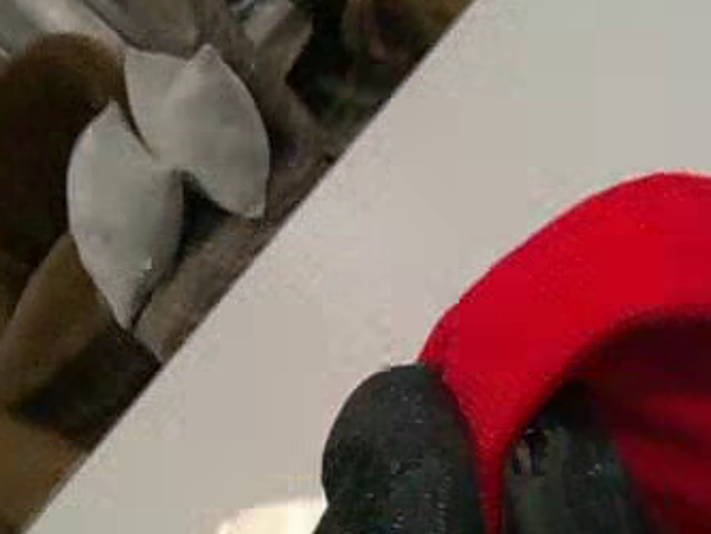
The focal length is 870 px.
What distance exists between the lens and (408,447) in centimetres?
7.1

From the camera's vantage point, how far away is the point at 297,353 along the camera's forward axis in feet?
1.659

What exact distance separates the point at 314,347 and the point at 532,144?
0.539ft

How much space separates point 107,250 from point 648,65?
3.656ft

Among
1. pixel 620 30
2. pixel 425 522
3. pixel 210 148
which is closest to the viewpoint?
pixel 425 522

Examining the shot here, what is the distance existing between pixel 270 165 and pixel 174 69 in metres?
0.212

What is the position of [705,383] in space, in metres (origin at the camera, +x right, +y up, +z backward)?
(0.038, -0.013, -0.091)

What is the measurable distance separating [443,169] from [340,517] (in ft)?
1.486

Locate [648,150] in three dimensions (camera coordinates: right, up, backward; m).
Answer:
(0.136, 0.053, -0.400)

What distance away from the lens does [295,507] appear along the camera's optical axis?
395 mm

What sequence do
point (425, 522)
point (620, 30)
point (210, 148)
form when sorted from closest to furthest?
point (425, 522)
point (620, 30)
point (210, 148)

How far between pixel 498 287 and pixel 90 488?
55.8 cm

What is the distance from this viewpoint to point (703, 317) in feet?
0.257

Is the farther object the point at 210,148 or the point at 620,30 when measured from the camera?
the point at 210,148

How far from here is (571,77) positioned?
47.7 centimetres

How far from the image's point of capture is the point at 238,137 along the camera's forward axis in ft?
4.477

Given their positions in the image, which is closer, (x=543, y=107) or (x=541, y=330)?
(x=541, y=330)

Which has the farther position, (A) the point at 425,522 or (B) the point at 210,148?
(B) the point at 210,148

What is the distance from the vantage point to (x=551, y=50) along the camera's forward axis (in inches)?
19.94

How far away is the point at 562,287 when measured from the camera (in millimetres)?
82

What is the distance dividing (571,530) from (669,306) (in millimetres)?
25

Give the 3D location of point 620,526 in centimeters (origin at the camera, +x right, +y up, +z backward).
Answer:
(2.0, -2.0, -6.3)

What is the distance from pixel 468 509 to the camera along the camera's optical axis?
6.6cm
